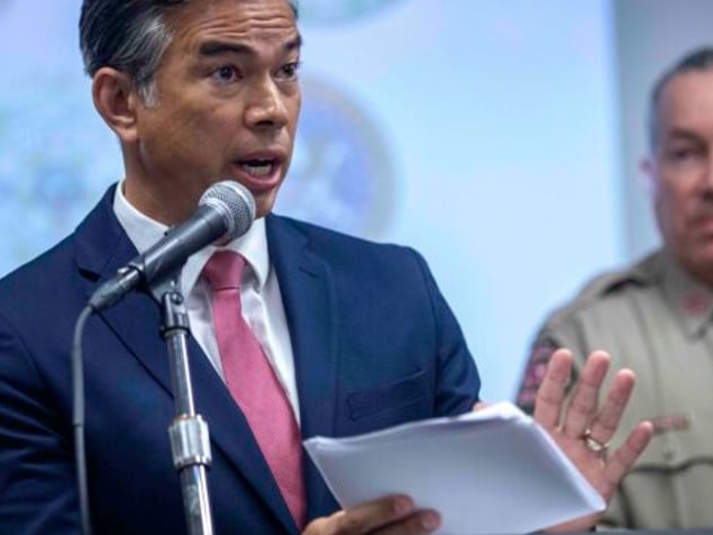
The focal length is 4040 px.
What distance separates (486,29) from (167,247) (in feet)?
14.5

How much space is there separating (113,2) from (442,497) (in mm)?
1186

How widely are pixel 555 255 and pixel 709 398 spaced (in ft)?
2.92

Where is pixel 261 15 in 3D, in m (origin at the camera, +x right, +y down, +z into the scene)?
(-0.13, -0.33, 5.33)

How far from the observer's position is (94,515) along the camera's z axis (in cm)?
509

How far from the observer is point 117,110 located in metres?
5.51

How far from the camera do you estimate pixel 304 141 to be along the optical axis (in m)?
8.51

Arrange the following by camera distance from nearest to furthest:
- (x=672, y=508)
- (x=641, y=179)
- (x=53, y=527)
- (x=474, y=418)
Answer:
(x=474, y=418) → (x=53, y=527) → (x=672, y=508) → (x=641, y=179)

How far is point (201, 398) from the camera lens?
202 inches

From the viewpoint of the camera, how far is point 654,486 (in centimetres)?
770

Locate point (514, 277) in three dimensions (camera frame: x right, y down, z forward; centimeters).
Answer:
(34, 2, 858)

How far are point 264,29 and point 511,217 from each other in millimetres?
3341

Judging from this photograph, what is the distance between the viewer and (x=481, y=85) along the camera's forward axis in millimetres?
8723

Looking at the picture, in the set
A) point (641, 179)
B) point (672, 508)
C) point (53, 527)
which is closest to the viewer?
point (53, 527)

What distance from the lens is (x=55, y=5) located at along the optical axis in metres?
8.19

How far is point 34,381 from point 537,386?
2596 mm

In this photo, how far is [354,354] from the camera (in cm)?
538

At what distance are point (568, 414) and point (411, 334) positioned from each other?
0.44 meters

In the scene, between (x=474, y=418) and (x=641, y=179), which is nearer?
(x=474, y=418)

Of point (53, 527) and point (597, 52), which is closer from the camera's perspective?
point (53, 527)

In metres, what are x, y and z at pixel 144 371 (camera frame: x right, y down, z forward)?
(-0.27, 0.13, 5.16)

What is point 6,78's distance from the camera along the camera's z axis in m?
8.11

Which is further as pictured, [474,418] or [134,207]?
[134,207]
